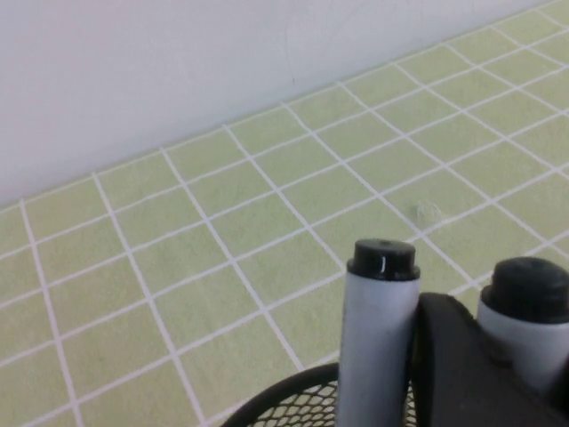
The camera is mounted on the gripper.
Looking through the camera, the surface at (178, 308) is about 28.1 cm away.
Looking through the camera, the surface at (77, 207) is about 35.2 cm away.
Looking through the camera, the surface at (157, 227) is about 32.8 cm away.
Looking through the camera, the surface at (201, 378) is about 25.0 cm away.
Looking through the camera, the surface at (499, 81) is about 39.1 cm away.
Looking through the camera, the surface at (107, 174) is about 37.4 cm away.
